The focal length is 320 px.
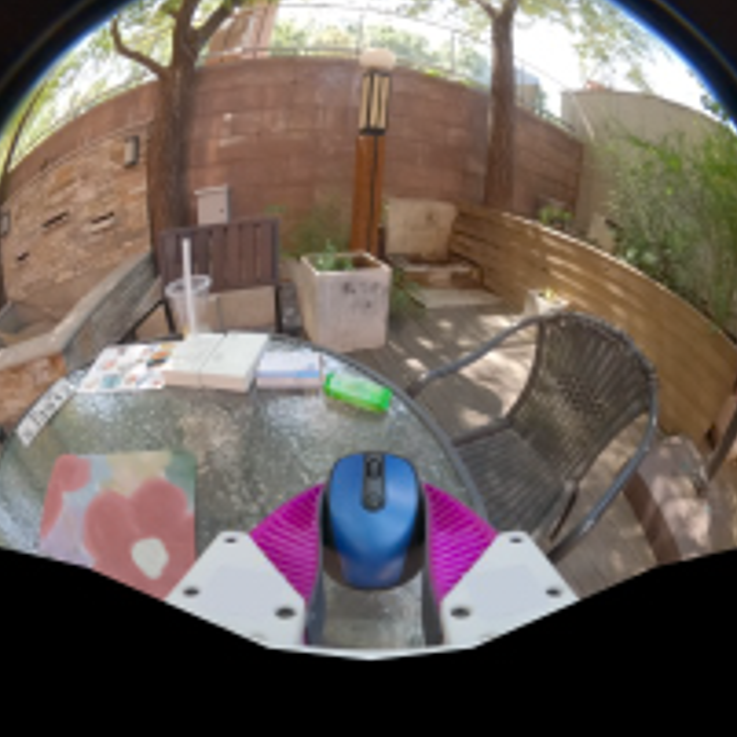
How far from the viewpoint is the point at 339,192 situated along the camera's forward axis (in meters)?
2.947

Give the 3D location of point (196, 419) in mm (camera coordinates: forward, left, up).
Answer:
(382, 231, -68)

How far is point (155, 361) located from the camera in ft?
1.583

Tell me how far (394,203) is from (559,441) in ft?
9.809

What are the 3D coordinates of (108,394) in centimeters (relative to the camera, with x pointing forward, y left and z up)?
(39.7, 43.3, -4.2)

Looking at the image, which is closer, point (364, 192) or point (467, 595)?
point (467, 595)

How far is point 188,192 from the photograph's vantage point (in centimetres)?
240.6

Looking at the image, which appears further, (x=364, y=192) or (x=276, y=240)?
(x=364, y=192)

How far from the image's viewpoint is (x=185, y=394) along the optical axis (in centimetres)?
42.2

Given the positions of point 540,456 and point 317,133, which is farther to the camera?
point 317,133

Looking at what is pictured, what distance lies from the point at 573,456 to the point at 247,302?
2.052m

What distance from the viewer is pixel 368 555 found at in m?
0.100

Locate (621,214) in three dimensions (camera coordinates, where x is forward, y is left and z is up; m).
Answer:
(2.381, -2.836, 1.735)

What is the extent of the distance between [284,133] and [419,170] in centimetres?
153.4

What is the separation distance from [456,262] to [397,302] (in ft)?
4.108

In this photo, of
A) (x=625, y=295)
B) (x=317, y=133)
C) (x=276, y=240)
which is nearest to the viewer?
(x=276, y=240)

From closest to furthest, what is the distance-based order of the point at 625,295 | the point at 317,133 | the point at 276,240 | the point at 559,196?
the point at 276,240, the point at 625,295, the point at 317,133, the point at 559,196

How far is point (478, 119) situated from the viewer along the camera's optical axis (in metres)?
2.804

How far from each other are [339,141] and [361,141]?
1210 millimetres

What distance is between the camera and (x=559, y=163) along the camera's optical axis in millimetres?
3341

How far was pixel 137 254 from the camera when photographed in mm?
2283

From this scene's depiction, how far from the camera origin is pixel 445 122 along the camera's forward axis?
109.20 inches

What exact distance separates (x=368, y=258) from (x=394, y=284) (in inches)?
33.99
